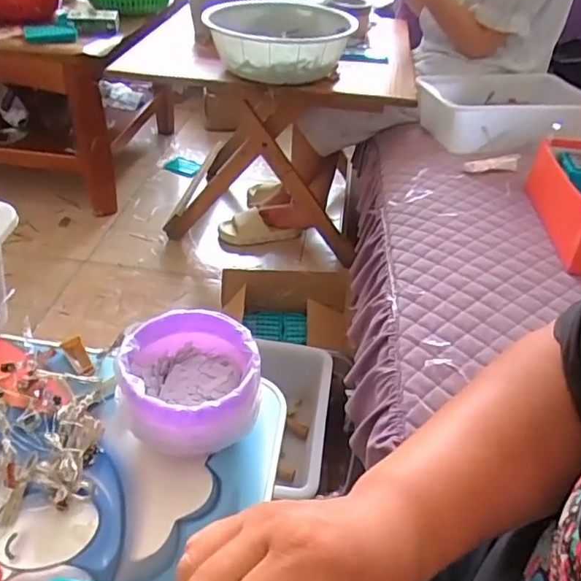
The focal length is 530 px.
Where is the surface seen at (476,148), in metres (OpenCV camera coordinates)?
(0.391, -0.298, 1.131)

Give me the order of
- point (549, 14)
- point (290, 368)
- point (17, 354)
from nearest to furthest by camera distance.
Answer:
point (17, 354), point (290, 368), point (549, 14)

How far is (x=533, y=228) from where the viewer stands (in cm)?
87.9

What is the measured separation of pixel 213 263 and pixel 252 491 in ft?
3.752

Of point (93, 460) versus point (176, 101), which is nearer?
point (93, 460)

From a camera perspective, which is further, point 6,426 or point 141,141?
point 141,141

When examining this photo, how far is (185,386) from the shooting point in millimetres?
459

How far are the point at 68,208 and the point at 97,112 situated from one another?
34.5 centimetres

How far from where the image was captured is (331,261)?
1626 millimetres

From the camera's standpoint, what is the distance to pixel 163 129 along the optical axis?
2.223 meters

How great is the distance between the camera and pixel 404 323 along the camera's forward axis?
726 millimetres

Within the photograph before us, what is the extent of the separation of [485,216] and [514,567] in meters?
0.656

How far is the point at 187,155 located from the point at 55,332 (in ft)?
3.500

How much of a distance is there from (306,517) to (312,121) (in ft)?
3.939

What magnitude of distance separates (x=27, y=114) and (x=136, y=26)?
1.553 ft

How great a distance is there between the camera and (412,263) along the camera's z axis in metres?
0.829

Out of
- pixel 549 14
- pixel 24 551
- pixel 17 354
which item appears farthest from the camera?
pixel 549 14

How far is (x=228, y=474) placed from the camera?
0.447 m

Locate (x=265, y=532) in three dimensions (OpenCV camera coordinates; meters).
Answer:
(-0.011, 0.106, 0.234)

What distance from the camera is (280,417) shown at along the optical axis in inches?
19.88

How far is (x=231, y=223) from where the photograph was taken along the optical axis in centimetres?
162.6

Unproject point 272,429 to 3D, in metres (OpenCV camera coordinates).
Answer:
(-0.017, 0.129, 0.492)

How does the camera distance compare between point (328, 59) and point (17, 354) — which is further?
point (328, 59)
